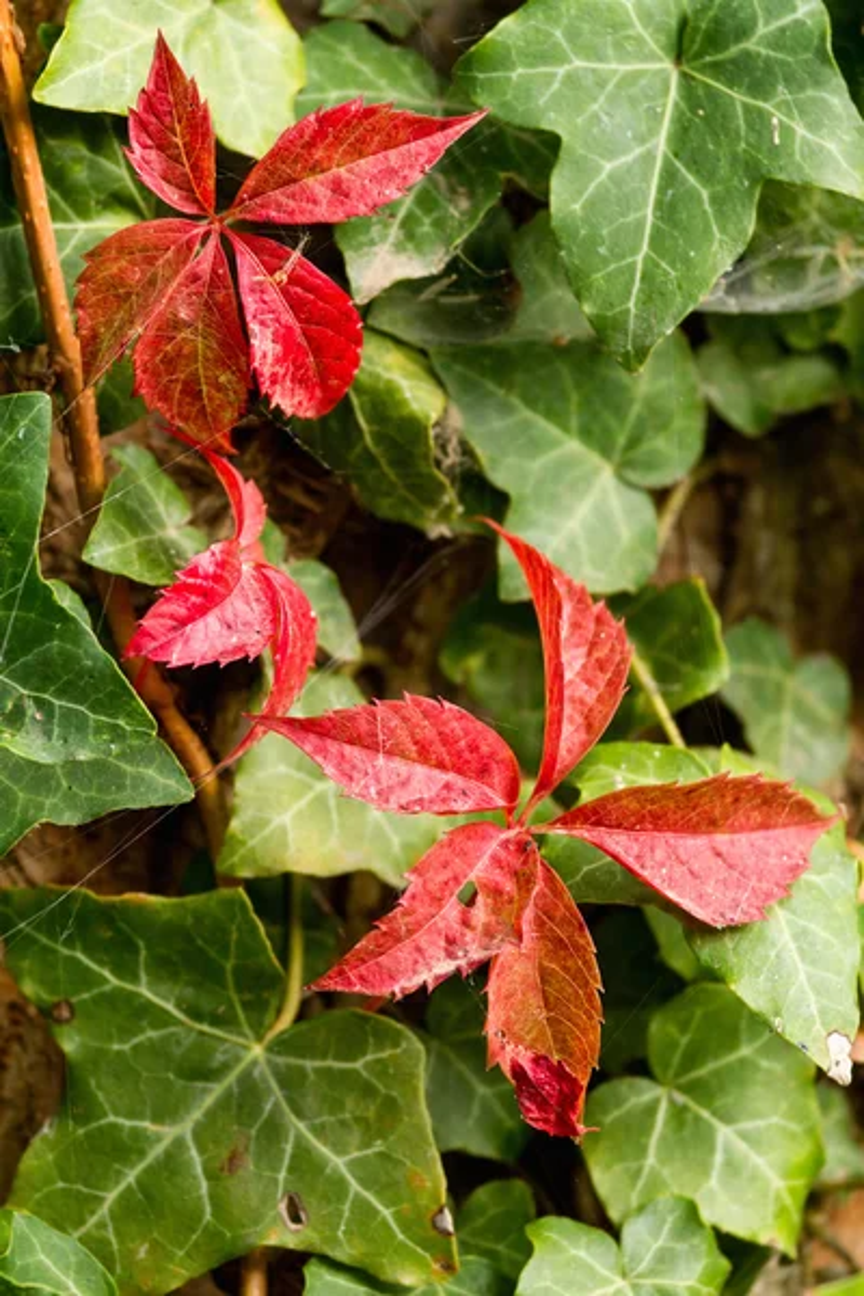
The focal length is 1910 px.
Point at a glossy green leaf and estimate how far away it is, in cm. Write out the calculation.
Position in the image: (579, 448)
Edge pixels: (500, 348), (655, 560)
Span in the image = √((655 - 500)² + (560 - 348)²) = 263 px
Real span ≈ 5.7 cm
Distance = focal length · real span / span in the image = 1910 · 5.7 / 263 = 41.4 cm
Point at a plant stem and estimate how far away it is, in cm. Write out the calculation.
Position in the image: (657, 700)
Edge pixels: (633, 649), (681, 746)
Span in the image = √((681 - 633)² + (746 - 649)²) = 108 px
Real span ≈ 2.4 cm
Distance = focal length · real span / span in the image = 1910 · 2.4 / 108 = 42.4 cm
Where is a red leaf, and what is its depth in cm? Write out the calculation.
Position in the image: (705, 841)
Edge pixels: (538, 830), (808, 852)
Span in the image = √((808 - 538)² + (852 - 830)²) = 271 px
Real span ≈ 4.9 cm
Distance = focal length · real span / span in the image = 1910 · 4.9 / 271 = 34.5 cm
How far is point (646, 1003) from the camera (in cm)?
40.8
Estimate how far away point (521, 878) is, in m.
0.340
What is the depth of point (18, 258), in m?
0.363
